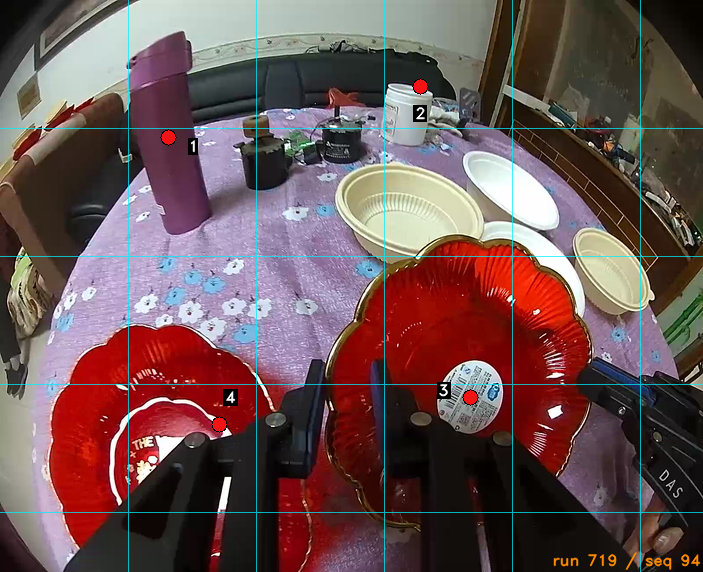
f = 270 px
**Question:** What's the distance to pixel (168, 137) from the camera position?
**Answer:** ~7.1 inches

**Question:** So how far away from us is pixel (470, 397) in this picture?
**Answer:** ~5.7 inches

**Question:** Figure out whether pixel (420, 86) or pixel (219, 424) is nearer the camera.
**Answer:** pixel (219, 424)

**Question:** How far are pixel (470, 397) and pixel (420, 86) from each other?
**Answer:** ~62.5 inches

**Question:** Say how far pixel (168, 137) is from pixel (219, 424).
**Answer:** ~10.0 inches

